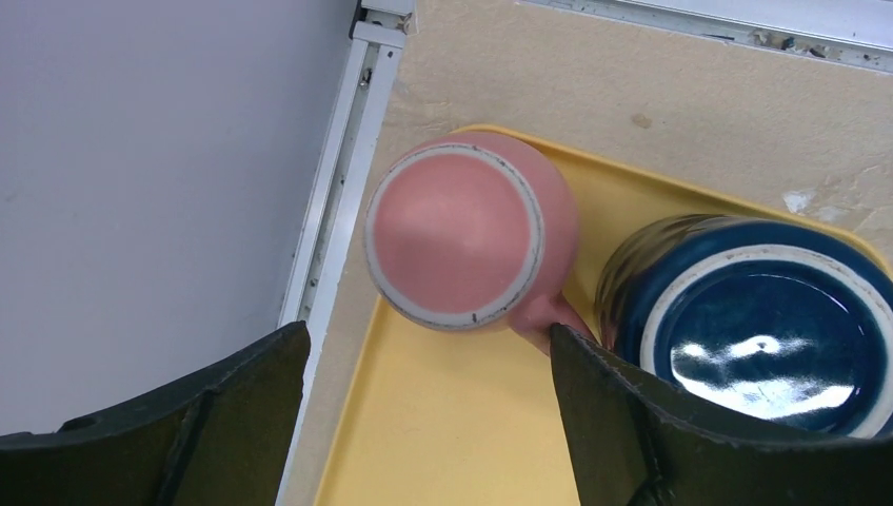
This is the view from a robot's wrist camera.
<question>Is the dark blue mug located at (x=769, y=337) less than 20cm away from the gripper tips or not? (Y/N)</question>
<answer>Y</answer>
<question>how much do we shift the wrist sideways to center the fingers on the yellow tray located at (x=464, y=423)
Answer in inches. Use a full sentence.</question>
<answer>The arm's lateral step to align the jaws with the yellow tray located at (x=464, y=423) is 0.6in to the right.</answer>
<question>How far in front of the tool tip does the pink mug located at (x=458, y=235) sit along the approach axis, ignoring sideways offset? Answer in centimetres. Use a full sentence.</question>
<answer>The along-axis distance from the fingertips to the pink mug located at (x=458, y=235) works out to 1.2cm.</answer>
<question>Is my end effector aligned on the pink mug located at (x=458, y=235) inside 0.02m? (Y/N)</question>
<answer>N</answer>
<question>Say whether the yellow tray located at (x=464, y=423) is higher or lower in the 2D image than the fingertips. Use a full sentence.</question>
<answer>The yellow tray located at (x=464, y=423) is lower in the 2D image.</answer>
